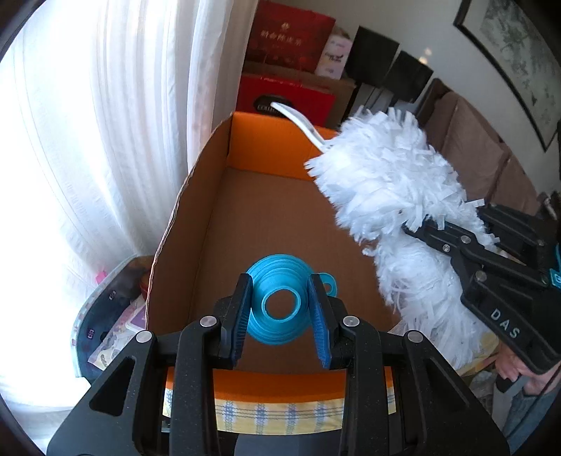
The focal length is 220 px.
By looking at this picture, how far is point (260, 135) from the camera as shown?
10.86 inches

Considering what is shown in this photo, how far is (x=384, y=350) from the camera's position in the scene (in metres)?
0.062

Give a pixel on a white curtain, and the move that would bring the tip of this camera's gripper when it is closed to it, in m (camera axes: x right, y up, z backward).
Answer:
(104, 139), offset (-0.244, 0.156, -0.082)

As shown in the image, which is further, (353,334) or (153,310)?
(153,310)

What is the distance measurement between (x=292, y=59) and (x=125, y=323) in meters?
0.778

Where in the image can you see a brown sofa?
(491,153)

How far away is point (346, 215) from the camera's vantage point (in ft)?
0.457

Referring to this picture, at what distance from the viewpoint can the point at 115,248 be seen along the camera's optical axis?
1.062ft

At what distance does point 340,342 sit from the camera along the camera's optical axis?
69 millimetres

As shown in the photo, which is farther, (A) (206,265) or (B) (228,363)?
(A) (206,265)

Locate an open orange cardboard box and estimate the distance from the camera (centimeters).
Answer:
(266, 146), 28.9 centimeters

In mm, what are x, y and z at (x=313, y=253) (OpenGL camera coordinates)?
(44, -34, -262)

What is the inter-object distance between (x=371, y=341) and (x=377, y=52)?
2.810 feet

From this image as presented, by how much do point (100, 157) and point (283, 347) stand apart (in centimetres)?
34.1

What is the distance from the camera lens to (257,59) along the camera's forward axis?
0.487 m

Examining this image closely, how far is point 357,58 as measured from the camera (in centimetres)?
56.1

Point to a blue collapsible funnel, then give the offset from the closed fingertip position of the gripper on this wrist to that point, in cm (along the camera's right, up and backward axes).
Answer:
[280,298], offset (0.3, -4.1, -8.8)

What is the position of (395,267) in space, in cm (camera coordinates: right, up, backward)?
(7.9, -2.8, -12.9)

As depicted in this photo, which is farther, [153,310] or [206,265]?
[206,265]

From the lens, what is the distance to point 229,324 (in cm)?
7.5

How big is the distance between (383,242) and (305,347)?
5.26 inches
